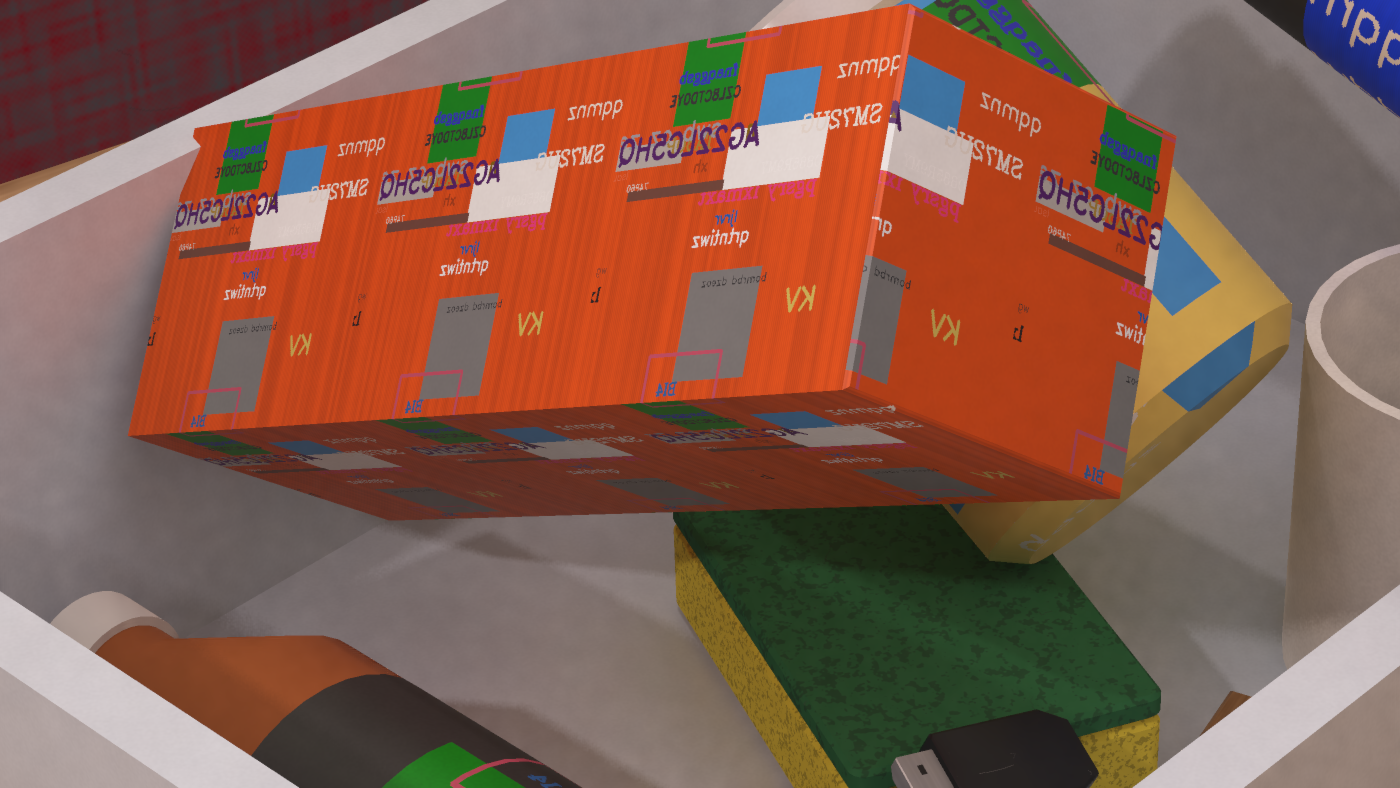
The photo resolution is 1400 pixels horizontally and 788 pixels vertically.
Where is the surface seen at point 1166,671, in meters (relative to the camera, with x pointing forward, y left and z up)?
(0.793, -0.102, -0.060)

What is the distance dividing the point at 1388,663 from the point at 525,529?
0.287 metres

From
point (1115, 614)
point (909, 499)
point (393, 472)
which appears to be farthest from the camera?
point (1115, 614)

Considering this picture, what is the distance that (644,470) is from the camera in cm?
68.8

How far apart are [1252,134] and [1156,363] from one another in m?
0.190

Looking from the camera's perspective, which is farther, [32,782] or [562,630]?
[562,630]

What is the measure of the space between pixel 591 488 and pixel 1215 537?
183 millimetres

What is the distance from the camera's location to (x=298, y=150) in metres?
0.733

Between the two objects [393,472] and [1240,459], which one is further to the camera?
[1240,459]

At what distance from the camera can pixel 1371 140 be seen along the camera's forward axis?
86.8 cm

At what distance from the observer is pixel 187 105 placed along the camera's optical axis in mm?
1362

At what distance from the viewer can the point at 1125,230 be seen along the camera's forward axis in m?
0.640

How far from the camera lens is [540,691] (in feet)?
2.602

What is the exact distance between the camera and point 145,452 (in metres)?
0.782

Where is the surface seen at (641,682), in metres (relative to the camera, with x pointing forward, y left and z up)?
(0.795, 0.013, -0.063)

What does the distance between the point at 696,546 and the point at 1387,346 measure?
0.512 ft

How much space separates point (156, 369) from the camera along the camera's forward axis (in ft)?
2.458
